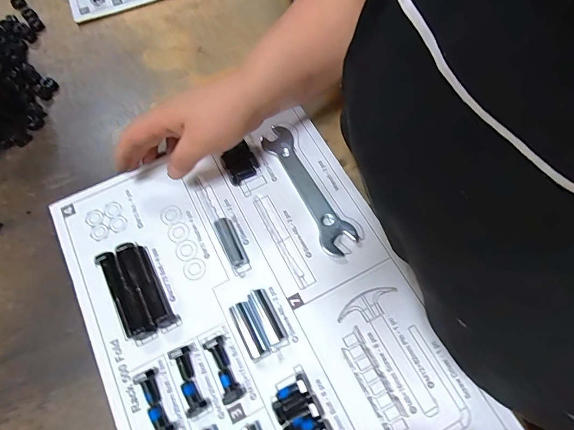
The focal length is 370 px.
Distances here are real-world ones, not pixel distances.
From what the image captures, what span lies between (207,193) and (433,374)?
26.2 centimetres

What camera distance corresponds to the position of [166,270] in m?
0.348

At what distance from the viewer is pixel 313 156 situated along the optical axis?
1.275 feet

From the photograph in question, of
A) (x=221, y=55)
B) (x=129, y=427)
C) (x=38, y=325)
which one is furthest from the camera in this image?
(x=221, y=55)

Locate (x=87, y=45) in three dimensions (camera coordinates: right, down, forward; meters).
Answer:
(-0.251, -0.213, 0.467)

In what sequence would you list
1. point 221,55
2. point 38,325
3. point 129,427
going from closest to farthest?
1. point 129,427
2. point 38,325
3. point 221,55

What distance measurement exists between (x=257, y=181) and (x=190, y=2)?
0.290 meters

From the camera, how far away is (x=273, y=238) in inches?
14.04

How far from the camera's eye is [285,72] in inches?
12.72

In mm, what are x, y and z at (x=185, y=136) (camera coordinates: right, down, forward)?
(-86, -67, 315)

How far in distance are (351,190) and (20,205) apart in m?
0.339

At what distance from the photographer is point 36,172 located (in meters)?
0.397

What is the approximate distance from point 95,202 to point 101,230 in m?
0.031

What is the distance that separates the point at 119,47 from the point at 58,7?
129mm

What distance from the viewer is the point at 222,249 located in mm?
352

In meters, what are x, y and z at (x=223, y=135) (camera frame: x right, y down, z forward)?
(-0.055, -0.069, 0.323)

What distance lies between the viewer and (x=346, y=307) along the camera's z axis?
327mm

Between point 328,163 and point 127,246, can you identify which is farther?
point 328,163

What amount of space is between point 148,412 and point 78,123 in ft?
1.041

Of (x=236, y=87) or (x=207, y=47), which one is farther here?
(x=207, y=47)

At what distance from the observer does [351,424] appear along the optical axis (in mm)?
293

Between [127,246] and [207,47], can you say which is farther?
[207,47]

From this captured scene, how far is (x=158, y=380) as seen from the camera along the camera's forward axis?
31.1 centimetres
